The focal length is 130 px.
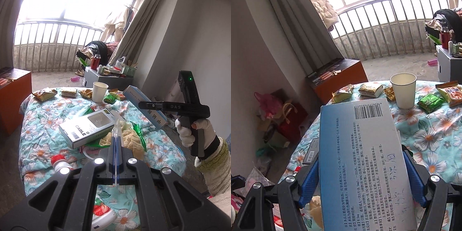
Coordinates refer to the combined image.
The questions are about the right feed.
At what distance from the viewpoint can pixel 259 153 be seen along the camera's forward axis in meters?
1.25

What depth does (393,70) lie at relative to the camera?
1537mm

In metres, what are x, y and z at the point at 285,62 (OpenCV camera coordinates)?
(-0.637, -0.544, 1.118)

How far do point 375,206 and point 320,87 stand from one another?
0.95 metres

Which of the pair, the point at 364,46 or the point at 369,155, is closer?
the point at 369,155

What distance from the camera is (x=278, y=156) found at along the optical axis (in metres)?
1.27

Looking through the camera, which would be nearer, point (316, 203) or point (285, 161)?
point (316, 203)

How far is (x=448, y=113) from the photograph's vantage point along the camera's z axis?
24.4 centimetres

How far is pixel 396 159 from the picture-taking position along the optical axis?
91 mm

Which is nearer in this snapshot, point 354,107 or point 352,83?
point 354,107

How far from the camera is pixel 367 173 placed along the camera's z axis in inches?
3.50

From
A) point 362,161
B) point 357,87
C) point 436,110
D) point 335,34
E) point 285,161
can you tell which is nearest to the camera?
point 362,161

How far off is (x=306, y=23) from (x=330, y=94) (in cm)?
83.7

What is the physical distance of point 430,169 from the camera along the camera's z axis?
0.19m

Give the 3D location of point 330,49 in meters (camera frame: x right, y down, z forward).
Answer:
(-0.179, -0.696, 1.219)

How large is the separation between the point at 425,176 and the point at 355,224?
0.06 metres

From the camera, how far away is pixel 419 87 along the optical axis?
0.37 metres

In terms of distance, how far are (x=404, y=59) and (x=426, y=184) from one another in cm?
201.9

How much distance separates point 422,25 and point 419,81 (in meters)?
1.86

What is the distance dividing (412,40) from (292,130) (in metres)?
2.19

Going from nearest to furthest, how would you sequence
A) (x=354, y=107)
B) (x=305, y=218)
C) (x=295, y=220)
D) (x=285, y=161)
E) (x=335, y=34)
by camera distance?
1. (x=295, y=220)
2. (x=354, y=107)
3. (x=305, y=218)
4. (x=285, y=161)
5. (x=335, y=34)

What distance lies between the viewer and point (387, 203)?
0.07 meters

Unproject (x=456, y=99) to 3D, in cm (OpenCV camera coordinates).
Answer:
(29.6, -4.8, 24.9)
